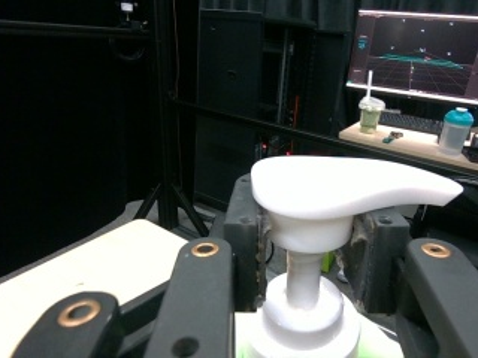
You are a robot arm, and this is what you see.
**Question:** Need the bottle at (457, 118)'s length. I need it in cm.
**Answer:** Roughly 16.1 cm.

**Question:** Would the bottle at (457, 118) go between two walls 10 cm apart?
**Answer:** Yes.

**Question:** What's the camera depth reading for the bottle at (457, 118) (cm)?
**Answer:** That's 107.7 cm.

